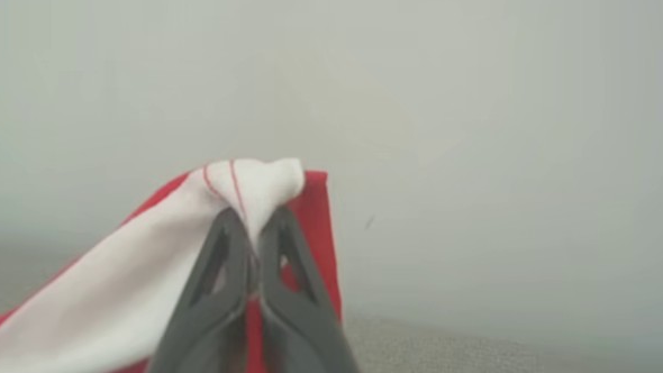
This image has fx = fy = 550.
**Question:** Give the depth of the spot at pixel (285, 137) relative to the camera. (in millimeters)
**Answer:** 506 mm

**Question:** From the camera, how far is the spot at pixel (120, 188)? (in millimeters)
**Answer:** 585 mm

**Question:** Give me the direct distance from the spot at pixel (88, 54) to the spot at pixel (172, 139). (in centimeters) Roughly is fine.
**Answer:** 12 cm

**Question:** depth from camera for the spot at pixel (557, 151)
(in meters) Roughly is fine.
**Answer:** 0.44 m

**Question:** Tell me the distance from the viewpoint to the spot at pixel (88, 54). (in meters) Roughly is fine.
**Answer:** 0.54 m

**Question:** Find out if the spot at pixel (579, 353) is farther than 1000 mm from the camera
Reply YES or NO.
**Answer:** NO

